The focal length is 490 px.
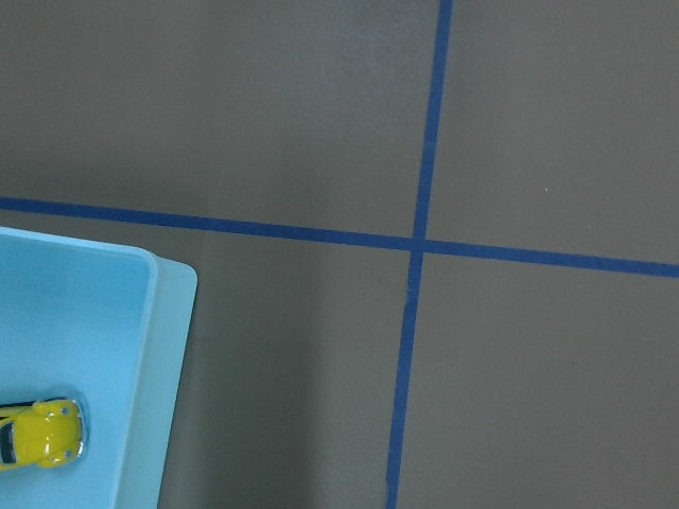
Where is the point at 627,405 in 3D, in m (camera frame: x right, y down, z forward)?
(0.215, 0.115, 0.365)

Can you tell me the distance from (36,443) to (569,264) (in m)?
0.41

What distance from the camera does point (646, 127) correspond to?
0.38 meters

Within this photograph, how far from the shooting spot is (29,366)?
379mm

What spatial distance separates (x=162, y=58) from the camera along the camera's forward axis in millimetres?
394

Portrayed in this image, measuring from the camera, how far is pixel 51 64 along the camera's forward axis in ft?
1.31

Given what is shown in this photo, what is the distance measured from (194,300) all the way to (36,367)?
0.434ft

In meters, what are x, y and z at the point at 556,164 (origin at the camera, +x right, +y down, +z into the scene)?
(0.167, -0.068, 0.376)

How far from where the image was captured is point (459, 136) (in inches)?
14.97

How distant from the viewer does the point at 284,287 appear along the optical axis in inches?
14.97

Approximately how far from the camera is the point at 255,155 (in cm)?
38.7

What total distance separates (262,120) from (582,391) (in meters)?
0.32

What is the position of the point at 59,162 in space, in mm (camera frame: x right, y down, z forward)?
(-225, -73, 394)

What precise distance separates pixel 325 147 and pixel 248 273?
0.12 meters

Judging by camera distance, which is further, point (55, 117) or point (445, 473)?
point (55, 117)

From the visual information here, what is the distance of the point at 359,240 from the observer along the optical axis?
14.95 inches

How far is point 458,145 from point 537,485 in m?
0.26

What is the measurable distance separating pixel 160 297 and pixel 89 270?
0.414 ft

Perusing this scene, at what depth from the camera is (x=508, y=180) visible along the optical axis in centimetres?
37.7
